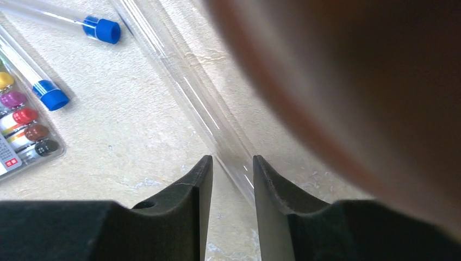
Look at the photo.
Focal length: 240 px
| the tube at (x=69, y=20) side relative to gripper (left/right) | left |
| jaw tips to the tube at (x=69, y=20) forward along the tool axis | 6.2 cm |
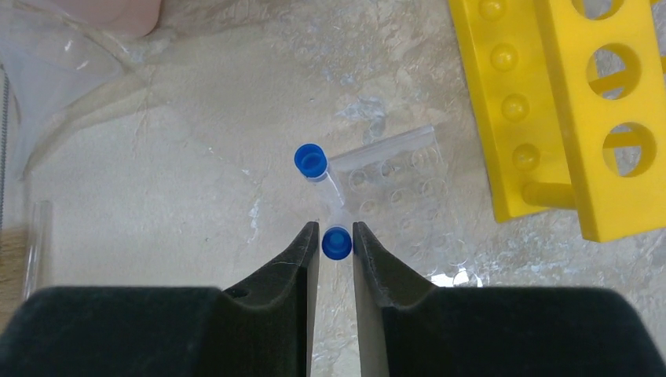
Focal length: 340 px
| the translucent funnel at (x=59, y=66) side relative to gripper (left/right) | left |
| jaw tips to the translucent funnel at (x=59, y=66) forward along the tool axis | 12.2 cm |
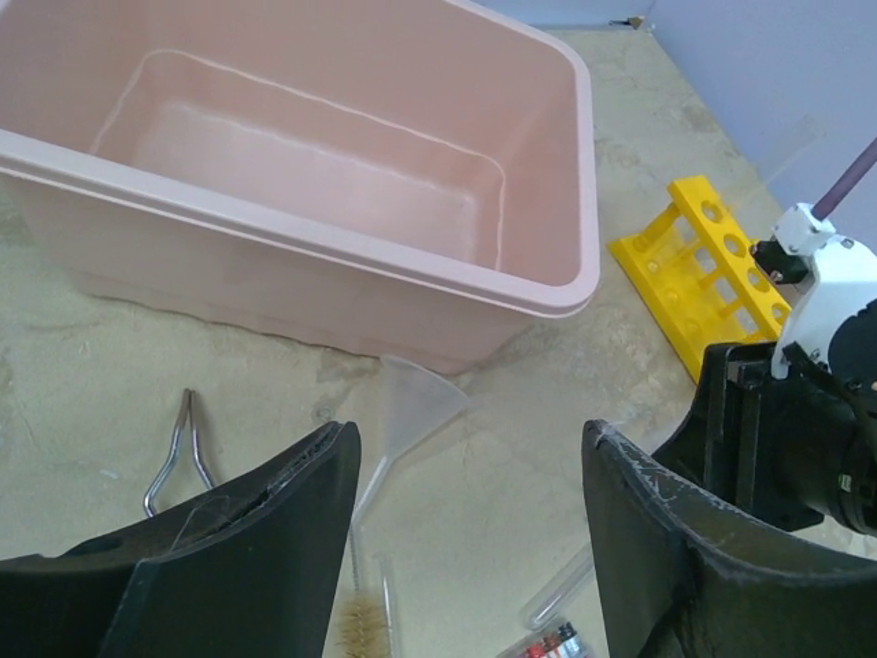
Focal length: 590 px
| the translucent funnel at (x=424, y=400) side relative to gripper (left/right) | left |
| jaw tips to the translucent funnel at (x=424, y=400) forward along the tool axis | 14.9 cm |
